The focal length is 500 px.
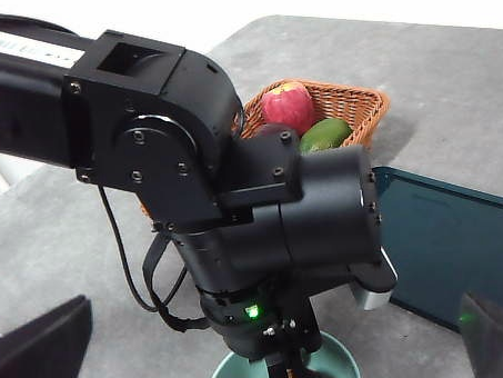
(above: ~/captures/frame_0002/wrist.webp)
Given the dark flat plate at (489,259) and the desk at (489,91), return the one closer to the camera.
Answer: the dark flat plate
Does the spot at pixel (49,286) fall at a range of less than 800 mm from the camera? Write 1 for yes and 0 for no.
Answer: 1
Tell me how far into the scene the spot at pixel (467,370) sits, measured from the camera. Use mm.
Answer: about 395 mm
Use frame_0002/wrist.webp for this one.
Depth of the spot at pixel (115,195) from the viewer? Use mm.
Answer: about 732 mm
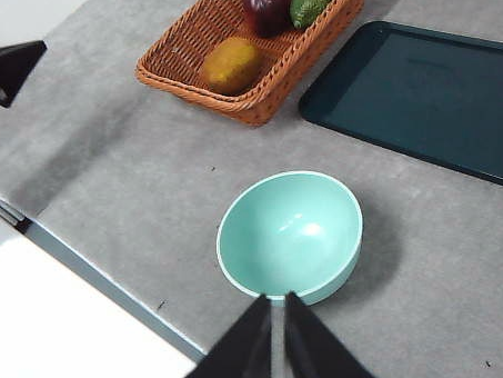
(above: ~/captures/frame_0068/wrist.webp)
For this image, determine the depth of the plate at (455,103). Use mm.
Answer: about 484 mm
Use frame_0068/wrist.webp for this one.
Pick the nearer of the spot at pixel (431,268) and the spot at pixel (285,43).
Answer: the spot at pixel (431,268)
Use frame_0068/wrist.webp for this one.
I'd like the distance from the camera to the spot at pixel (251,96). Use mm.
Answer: about 501 mm
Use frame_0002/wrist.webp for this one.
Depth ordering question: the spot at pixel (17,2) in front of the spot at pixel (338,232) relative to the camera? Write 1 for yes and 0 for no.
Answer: 0
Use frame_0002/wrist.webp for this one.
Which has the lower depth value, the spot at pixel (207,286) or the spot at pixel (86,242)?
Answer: the spot at pixel (207,286)
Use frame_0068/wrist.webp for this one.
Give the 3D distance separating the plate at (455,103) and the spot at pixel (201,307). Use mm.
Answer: about 311 mm
